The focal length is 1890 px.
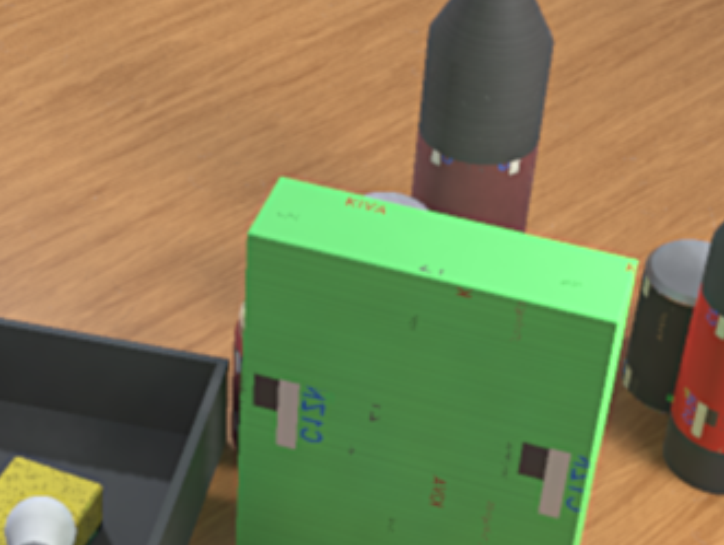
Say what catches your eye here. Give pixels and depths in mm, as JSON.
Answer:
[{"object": "bottle", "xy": [484, 93], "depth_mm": 1292}]

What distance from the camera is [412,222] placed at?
42.37 inches

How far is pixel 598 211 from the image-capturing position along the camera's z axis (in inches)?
61.38

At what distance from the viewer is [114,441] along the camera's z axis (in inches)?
51.45

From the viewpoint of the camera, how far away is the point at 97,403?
1314 mm

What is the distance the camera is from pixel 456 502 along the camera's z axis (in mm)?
1135

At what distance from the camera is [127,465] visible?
4.231ft
